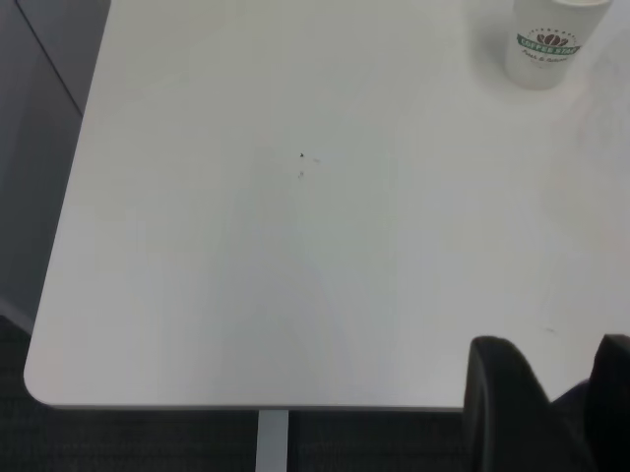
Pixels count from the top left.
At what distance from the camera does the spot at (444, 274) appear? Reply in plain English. I'd estimate 20.6 inches.
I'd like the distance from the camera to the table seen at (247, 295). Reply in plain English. Somewhere near 20.4 inches.
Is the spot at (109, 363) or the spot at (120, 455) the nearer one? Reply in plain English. The spot at (109, 363), I think.
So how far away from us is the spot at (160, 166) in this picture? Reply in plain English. 22.9 inches, roughly.
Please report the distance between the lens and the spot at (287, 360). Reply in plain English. 19.4 inches or so.
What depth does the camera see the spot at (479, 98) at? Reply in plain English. Somewhere near 24.0 inches.
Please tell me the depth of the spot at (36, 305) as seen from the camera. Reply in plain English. Estimated at 37.1 inches.
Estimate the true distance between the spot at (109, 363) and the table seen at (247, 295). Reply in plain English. I'd say 4.9 inches.
